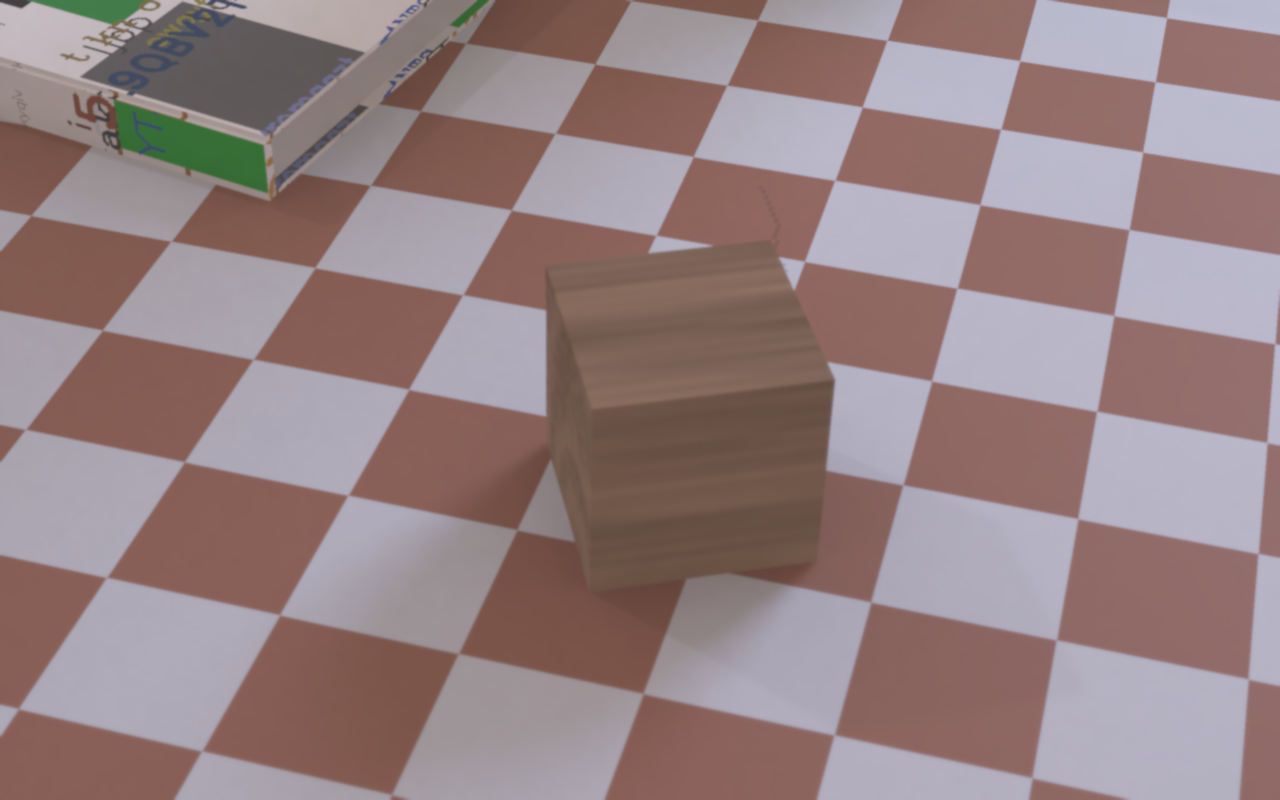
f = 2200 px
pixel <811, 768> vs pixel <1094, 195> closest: Pixel <811, 768>
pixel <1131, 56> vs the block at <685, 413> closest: The block at <685, 413>
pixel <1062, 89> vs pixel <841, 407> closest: Pixel <841, 407>
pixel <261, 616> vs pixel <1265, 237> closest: Pixel <261, 616>
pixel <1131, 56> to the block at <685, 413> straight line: 16.7 centimetres
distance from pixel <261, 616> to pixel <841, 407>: 9.1 centimetres
